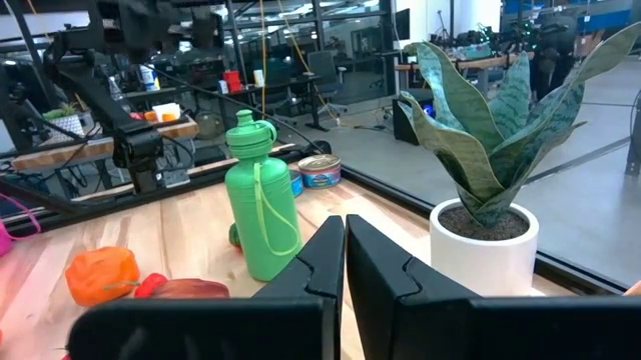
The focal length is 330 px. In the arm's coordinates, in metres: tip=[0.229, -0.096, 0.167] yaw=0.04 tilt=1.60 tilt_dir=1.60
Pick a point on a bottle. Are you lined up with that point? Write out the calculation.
Bottle: pixel (256, 179)
Spot straight below the gripper: below the image
Gap right in the image ≈ -0.082 m
Gap up in the image ≈ 0.221 m
Image right, in the arm's axes = (cos(yaw), sin(yaw)) = (cos(0.04), sin(0.04)) = (0.999, 0.040)
Image up, in the arm's axes = (-sin(yaw), cos(yaw)) = (-0.040, 0.999)
Move = gap right × image right + gap up × image up = -0.082 × (0.999, 0.040) + 0.221 × (-0.040, 0.999) = (-0.091, 0.217) m
Target = tip + move = (0.229, -0.096) + (-0.091, 0.217) = (0.138, 0.121) m
Length of the move = √((-0.091)² + 0.217²) = 0.235 m
Lined up (within 0.02 m)? 0.235 ≥ 0.02, so no
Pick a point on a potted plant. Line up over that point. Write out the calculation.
Potted plant: pixel (491, 139)
Spot straight below the gripper: below the image
Gap right in the image ≈ 0.125 m
Gap up in the image ≈ 0.159 m
Image right, in the arm's axes = (cos(yaw), sin(yaw)) = (cos(0.04), sin(0.04)) = (0.999, 0.040)
Image up, in the arm's axes = (-sin(yaw), cos(yaw)) = (-0.040, 0.999)
Move = gap right × image right + gap up × image up = 0.125 × (0.999, 0.040) + 0.159 × (-0.040, 0.999) = (0.119, 0.164) m
Target = tip + move = (0.229, -0.096) + (0.119, 0.164) = (0.348, 0.068) m
Length of the move = √(0.119² + 0.164²) = 0.203 m
Lined up before the move (within 0.02 m)? 0.203 ≥ 0.02, so no
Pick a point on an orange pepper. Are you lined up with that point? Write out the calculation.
Orange pepper: pixel (101, 274)
Spot straight below the gripper: below the image
Gap right in the image ≈ -0.282 m
Gap up in the image ≈ 0.216 m
Image right, in the arm's axes = (cos(yaw), sin(yaw)) = (cos(0.04), sin(0.04)) = (0.999, 0.040)
Image up, in the arm's axes = (-sin(yaw), cos(yaw)) = (-0.040, 0.999)
Move = gap right × image right + gap up × image up = -0.282 × (0.999, 0.040) + 0.216 × (-0.040, 0.999) = (-0.290, 0.205) m
Target = tip + move = (0.229, -0.096) + (-0.290, 0.205) = (-0.061, 0.109) m
Length of the move = √((-0.290)² + 0.205²) = 0.355 m
Lined up (within 0.02 m)? 0.355 ≥ 0.02, so no
